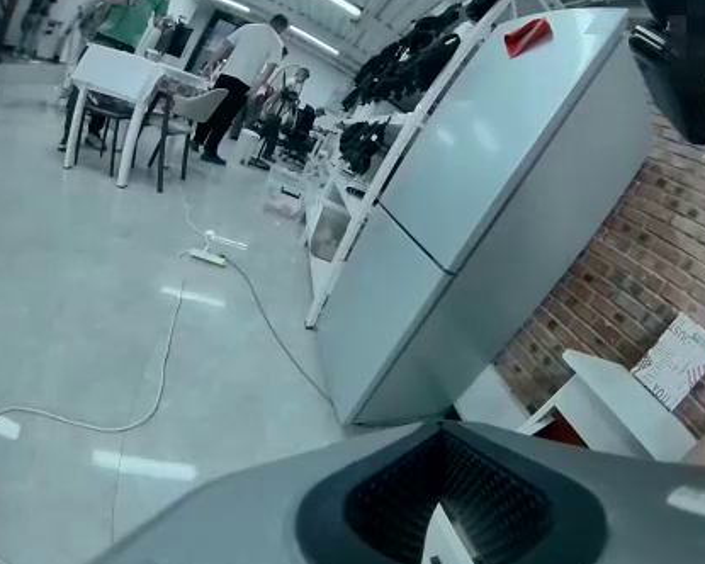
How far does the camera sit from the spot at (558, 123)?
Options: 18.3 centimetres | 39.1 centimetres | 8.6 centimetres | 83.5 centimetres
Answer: 39.1 centimetres
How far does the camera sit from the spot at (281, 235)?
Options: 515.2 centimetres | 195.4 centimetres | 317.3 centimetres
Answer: 195.4 centimetres
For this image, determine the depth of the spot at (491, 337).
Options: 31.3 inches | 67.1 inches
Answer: 31.3 inches
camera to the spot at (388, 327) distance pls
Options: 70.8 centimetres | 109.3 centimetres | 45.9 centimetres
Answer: 70.8 centimetres
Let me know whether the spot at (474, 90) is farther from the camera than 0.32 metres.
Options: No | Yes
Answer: Yes
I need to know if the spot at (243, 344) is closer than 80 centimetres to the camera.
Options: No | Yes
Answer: No
